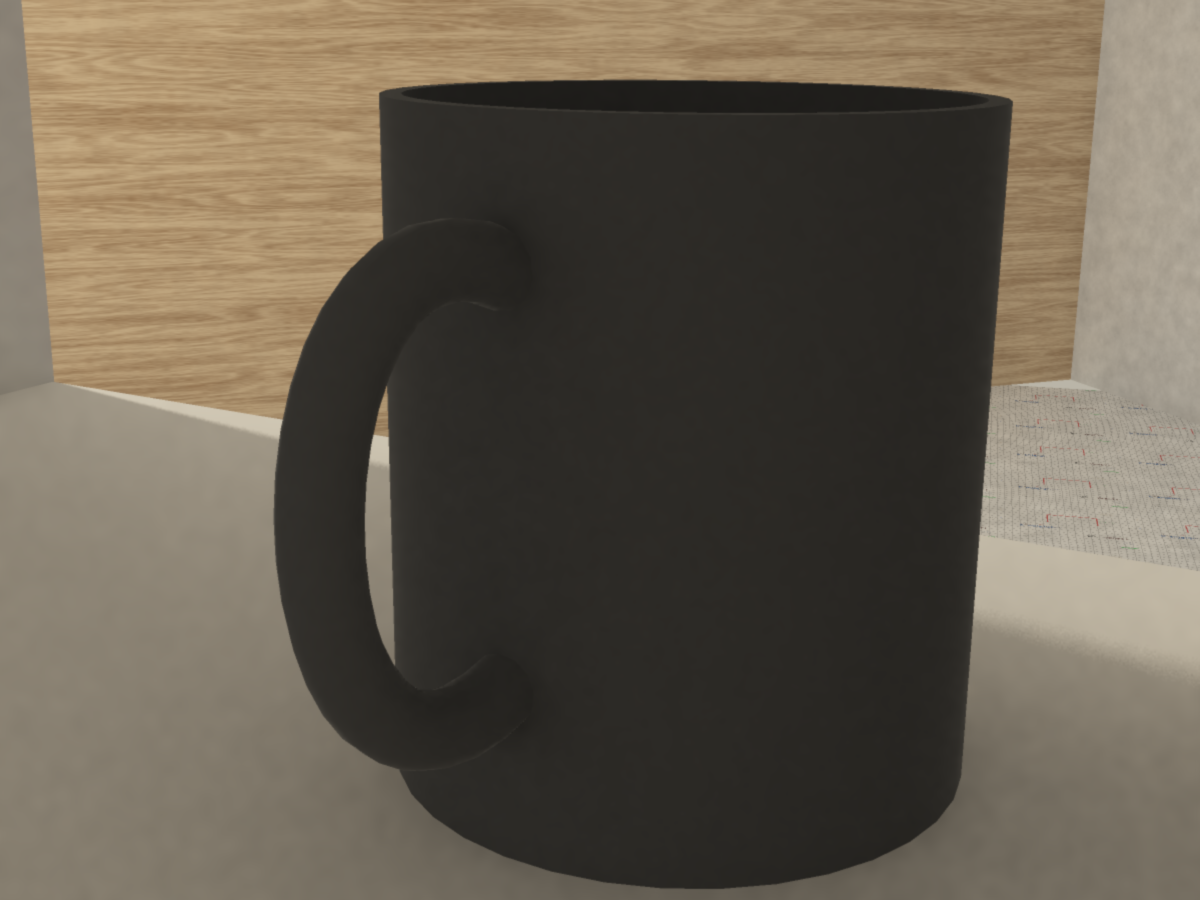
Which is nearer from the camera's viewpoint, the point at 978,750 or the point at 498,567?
the point at 498,567

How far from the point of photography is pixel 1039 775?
0.24 meters

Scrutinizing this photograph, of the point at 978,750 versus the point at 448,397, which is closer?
the point at 448,397

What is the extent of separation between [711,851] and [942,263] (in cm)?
8.1

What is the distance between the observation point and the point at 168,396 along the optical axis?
3.89 meters

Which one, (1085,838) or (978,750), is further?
(978,750)

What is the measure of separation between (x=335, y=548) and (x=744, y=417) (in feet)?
0.17

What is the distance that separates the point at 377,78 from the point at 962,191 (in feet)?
12.55

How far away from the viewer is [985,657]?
0.926ft

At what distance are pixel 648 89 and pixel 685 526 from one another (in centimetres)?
9.6

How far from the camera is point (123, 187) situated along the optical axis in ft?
12.24

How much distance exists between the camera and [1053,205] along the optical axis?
4663 mm

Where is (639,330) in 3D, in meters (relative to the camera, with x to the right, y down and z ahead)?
(0.005, -0.014, 0.188)

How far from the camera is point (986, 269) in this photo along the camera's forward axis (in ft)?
0.68

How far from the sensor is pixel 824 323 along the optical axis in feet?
0.62

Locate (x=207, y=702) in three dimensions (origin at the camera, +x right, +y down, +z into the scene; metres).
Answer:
(-0.065, 0.042, 0.261)

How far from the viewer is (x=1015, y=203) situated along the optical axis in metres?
4.62

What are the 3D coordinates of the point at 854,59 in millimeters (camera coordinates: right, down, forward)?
(691, -1060, 4315)

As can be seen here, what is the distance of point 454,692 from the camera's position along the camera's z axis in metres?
0.20

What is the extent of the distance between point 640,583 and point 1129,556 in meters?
3.28

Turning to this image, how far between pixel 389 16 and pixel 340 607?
3.86 m
